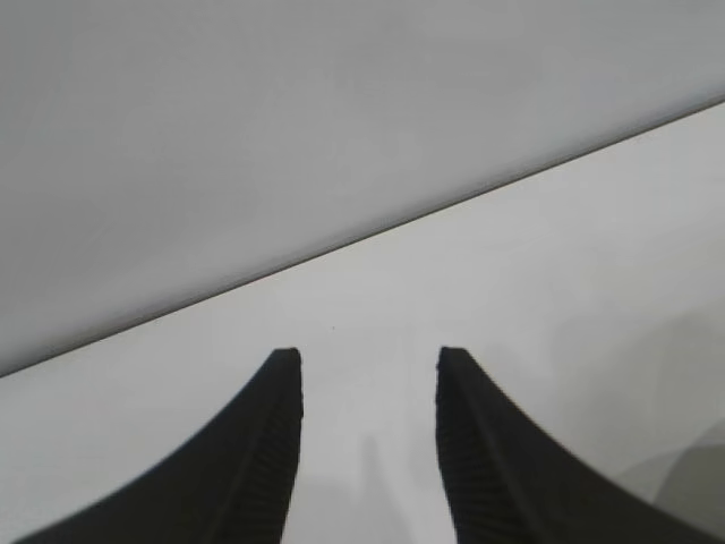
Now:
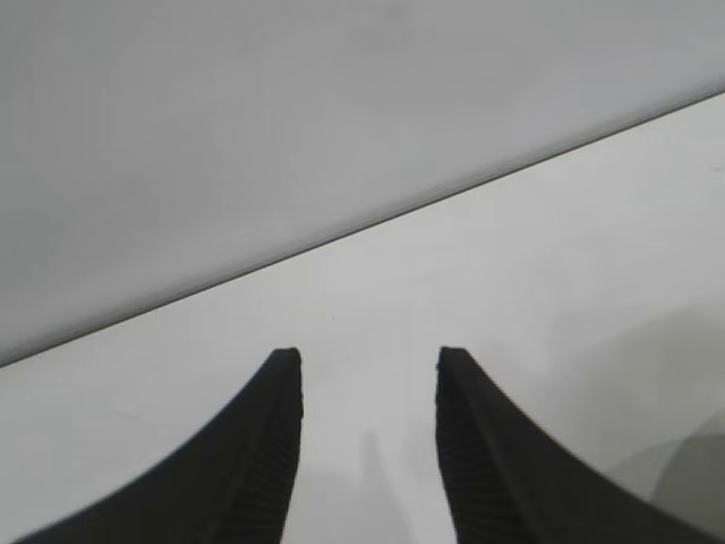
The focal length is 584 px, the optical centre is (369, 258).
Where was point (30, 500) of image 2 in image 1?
[32, 507]
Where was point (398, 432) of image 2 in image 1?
[400, 440]
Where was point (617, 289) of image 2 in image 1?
[620, 297]
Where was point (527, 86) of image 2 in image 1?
[529, 95]
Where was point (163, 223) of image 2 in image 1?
[167, 231]
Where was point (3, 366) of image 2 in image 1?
[7, 373]
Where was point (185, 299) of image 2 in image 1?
[188, 307]
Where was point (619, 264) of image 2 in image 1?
[621, 272]
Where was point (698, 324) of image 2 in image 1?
[701, 333]
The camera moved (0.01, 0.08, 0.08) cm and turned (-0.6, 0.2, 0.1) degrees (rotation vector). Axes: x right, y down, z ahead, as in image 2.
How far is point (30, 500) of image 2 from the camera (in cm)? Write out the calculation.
In image 1: (32, 507)
Lens distortion: small
Corrected for the turn = (32, 507) rotated by (0.6, -0.2, -0.1) degrees = (31, 501)
Parallax in x = 31 - 30 = 1 px, too small to triangulate
Estimated depth ~ 27.0 cm
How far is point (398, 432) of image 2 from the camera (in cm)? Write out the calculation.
In image 1: (400, 440)
Lens distortion: small
Corrected for the turn = (400, 440) rotated by (0.6, -0.2, -0.1) degrees = (398, 433)
Parallax in y = 433 - 432 = 1 px, too small to triangulate
Estimated depth ~ 27.8 cm
